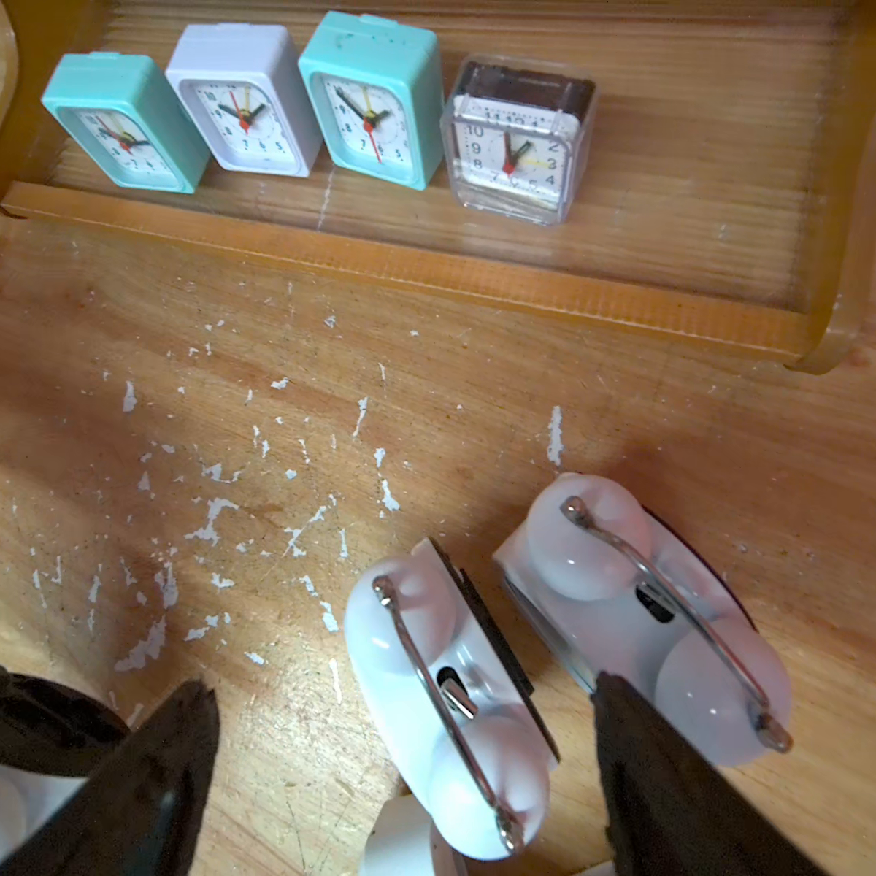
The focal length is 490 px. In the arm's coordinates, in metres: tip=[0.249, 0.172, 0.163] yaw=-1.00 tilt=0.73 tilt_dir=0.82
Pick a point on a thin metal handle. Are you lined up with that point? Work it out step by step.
Thin metal handle: at (774, 737)
Where the gripper would land if lowered straight down: (431, 670)
Error right in the image ≈ 0.083 m
Error up in the image ≈ -0.014 m
Image right, in the arm's axes = (cos(yaw), sin(yaw)) = (cos(-1.00), sin(-1.00)) = (0.540, -0.841)
Image up, in the arm's axes = (-sin(yaw), cos(yaw)) = (0.841, 0.540)
Move = error right * image right + error up * image up = 0.083 * (0.540, -0.841) + (-0.014) * (0.841, 0.540) = (0.033, -0.077) m
Target = tip + move = (0.249, 0.172) + (0.033, -0.077) = (0.282, 0.095) m
Length of the move = sqrt(0.033^2 + (-0.077)^2) = 0.084 m
Lined up (within 0.02 m)? 0.084 >= 0.02, so no
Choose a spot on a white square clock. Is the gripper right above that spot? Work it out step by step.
White square clock: at (234, 74)
Where the gripper would land if lowered straight down: (431, 670)
Error right in the image ≈ -0.098 m
Error up in the image ≈ 0.233 m
Image right, in the arm's axes = (cos(yaw), sin(yaw)) = (cos(-1.00), sin(-1.00)) = (0.540, -0.841)
Image up, in the arm's axes = (-sin(yaw), cos(yaw)) = (0.841, 0.540)
Move = error right * image right + error up * image up = -0.098 * (0.540, -0.841) + 0.233 * (0.841, 0.540) = (0.143, 0.208) m
Target = tip + move = (0.249, 0.172) + (0.143, 0.208) = (0.392, 0.380) m
Length of the move = sqrt(0.143^2 + 0.208^2) = 0.252 m
Lined up (within 0.02 m)? 0.252 >= 0.02, so no
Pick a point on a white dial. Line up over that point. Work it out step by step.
White dial: at (370, 117)
Where the gripper would land if lowered straight down: (431, 670)
Error right in the image ≈ -0.036 m
Error up in the image ≈ 0.217 m
Image right, in the arm's axes = (cos(yaw), sin(yaw)) = (cos(-1.00), sin(-1.00)) = (0.540, -0.841)
Image up, in the arm's axes = (-sin(yaw), cos(yaw)) = (0.841, 0.540)
Move = error right * image right + error up * image up = -0.036 * (0.540, -0.841) + 0.217 * (0.841, 0.540) = (0.163, 0.147) m
Target = tip + move = (0.249, 0.172) + (0.163, 0.147) = (0.412, 0.319) m
Length of the move = sqrt(0.163^2 + 0.147^2) = 0.219 m
Lined up before moving (within 0.02 m)? 0.219 >= 0.02, so no
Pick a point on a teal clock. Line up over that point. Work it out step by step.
Teal clock: at (107, 95)
Where the gripper would land if lowered straight down: (431, 670)
Error right in the image ≈ -0.170 m
Error up in the image ≈ 0.237 m
Image right, in the arm's axes = (cos(yaw), sin(yaw)) = (cos(-1.00), sin(-1.00)) = (0.540, -0.841)
Image up, in the arm's axes = (-sin(yaw), cos(yaw)) = (0.841, 0.540)
Move = error right * image right + error up * image up = -0.170 * (0.540, -0.841) + 0.237 * (0.841, 0.540) = (0.108, 0.271) m
Target = tip + move = (0.249, 0.172) + (0.108, 0.271) = (0.357, 0.443) m
Length of the move = sqrt(0.108^2 + 0.271^2) = 0.292 m
Lined up before moving (within 0.02 m)? 0.292 >= 0.02, so no
